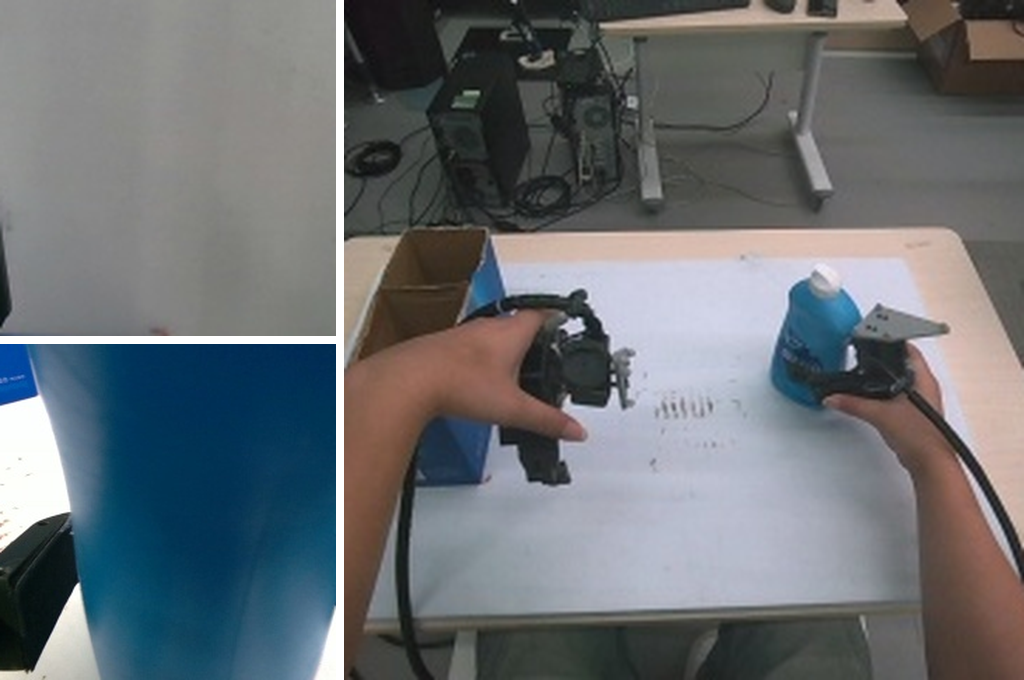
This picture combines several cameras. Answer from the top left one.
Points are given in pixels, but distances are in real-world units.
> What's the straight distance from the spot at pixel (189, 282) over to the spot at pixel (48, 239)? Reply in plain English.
Best guess: 0.07 metres.
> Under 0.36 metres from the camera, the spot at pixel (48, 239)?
Yes
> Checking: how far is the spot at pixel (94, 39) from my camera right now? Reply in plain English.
0.23 metres, roughly.
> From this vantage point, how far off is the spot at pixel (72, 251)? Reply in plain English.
Approximately 0.26 metres.
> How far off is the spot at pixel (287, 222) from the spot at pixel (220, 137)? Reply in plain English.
They're about 0.05 metres apart.
